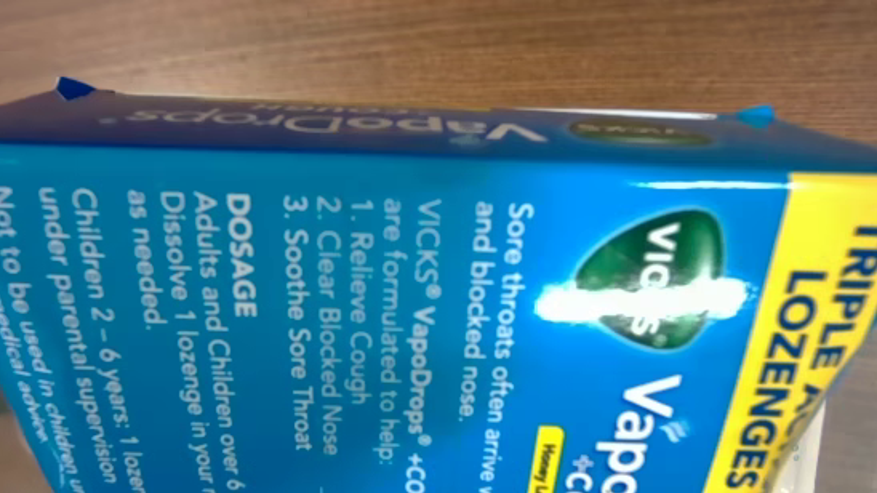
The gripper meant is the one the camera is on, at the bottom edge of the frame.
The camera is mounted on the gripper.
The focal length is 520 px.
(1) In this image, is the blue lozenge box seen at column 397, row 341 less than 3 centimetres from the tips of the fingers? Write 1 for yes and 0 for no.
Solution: 0
